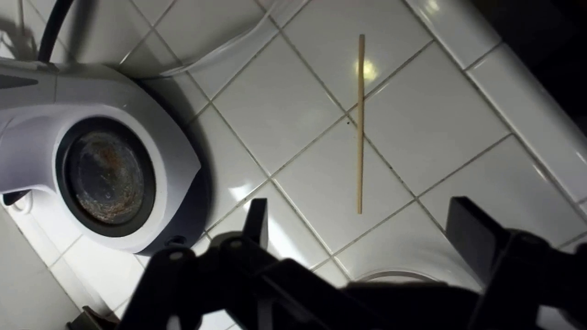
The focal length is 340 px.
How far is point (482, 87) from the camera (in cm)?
30.4
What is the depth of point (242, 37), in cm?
35.1
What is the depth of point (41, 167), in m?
0.388
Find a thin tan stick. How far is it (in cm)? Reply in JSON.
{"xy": [361, 37], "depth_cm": 32.9}
